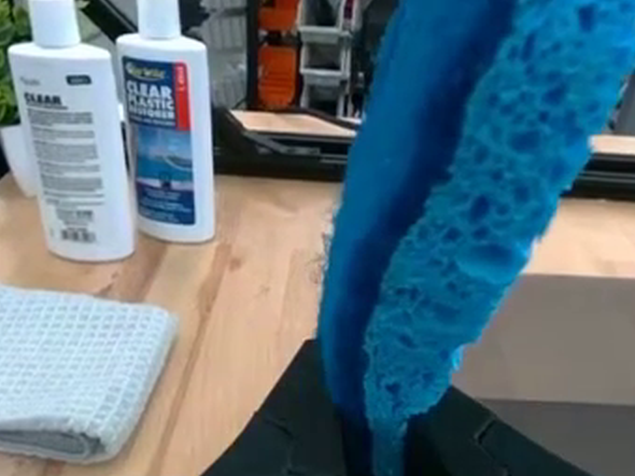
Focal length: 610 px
After a horizontal flip of the picture, which one should I tell a viewer is the rightmost, the white bottles at <83, 135> or the sponge?
1. the sponge 2. the white bottles
Answer:
2
Suppose the white bottles at <83, 135> were carried across to the other side of the gripper. Would the gripper then be to the left of it, as the camera sees it?
1. no 2. yes
Answer:
2
Which of the sponge or the white bottles at <83, 135> could a straight wire from the camera reach using the shorter length?
1. the sponge 2. the white bottles
Answer:
1
In a depth visualization where nearer surfaces are drawn brighter, which would appear brighter, the sponge or the white bottles at <83, 135>?
1. the white bottles 2. the sponge
Answer:
2
